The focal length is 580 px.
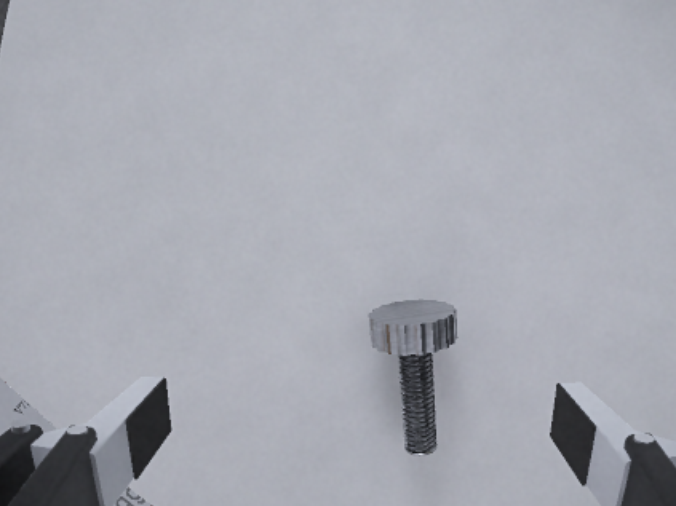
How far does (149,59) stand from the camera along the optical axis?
17.5 cm

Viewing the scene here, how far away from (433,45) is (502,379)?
0.126 meters

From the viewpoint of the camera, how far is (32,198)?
0.177 metres

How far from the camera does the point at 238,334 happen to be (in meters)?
0.194

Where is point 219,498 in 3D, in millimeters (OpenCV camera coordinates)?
(-46, 93, 203)

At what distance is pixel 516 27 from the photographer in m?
0.190

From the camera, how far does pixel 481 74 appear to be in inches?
7.53

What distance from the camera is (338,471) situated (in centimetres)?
20.8

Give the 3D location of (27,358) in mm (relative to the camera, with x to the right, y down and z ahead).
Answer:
(-112, 36, 185)

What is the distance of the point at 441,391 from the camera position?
20.9cm

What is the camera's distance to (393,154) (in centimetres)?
19.2
